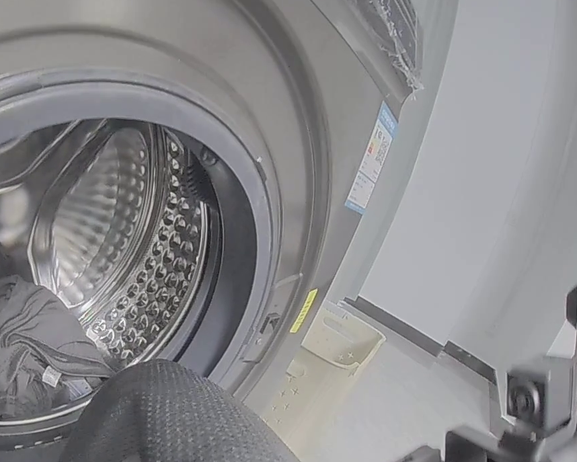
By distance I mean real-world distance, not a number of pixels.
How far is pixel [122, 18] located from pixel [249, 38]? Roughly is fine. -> 83 millimeters
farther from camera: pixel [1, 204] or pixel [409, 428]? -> pixel [409, 428]
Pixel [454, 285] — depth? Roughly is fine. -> 2305 millimeters
